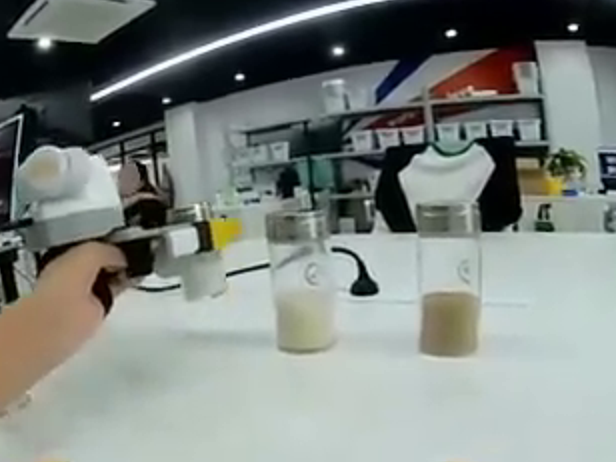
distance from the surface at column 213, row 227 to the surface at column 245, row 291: 0.282 m
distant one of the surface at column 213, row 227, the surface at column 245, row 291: the surface at column 245, row 291
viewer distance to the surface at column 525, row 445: 0.194 m
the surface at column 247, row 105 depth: 5.843 m
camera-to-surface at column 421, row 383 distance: 0.289 m
